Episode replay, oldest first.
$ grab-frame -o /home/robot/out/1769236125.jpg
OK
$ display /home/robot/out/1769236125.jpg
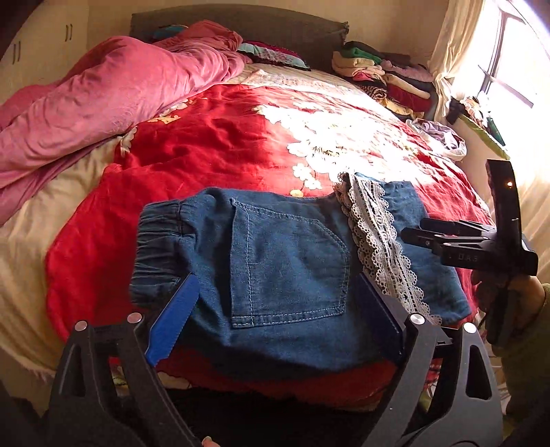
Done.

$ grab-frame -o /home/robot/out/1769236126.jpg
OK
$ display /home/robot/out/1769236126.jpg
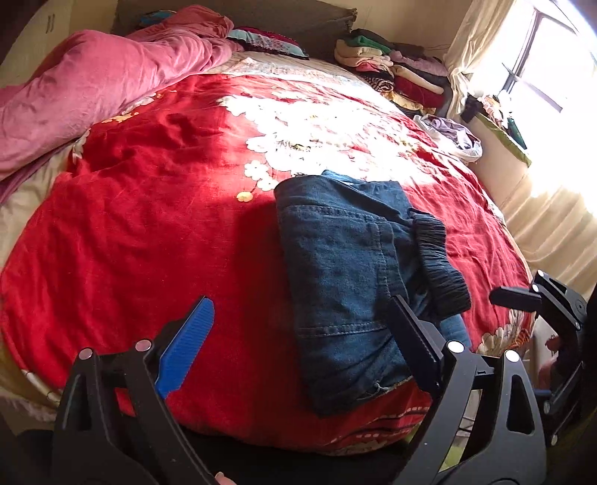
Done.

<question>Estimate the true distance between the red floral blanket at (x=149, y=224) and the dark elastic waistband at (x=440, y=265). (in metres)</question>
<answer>It's about 0.254 meters.</answer>
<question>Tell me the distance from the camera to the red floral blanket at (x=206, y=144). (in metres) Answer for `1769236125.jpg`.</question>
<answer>Looks like 0.294 meters.</answer>
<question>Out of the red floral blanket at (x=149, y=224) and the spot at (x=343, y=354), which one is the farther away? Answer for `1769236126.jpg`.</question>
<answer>The more distant is the red floral blanket at (x=149, y=224).</answer>
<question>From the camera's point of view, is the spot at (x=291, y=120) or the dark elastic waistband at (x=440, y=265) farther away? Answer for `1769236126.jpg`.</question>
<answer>It would be the spot at (x=291, y=120).</answer>
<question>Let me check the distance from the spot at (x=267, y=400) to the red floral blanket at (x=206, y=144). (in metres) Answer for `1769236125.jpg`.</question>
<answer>I get 0.324 meters.</answer>
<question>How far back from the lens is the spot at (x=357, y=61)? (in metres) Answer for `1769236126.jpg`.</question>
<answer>It's roughly 1.295 meters from the lens.</answer>
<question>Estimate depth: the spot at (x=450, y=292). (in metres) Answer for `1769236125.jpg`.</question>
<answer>It's about 0.183 meters away.</answer>
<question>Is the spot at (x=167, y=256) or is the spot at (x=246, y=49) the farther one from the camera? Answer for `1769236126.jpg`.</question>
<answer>The spot at (x=246, y=49) is further away.</answer>
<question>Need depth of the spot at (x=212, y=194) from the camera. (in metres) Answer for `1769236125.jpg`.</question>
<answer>Roughly 0.169 meters from the viewpoint.</answer>
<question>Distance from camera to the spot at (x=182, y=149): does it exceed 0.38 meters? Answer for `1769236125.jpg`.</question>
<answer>no</answer>
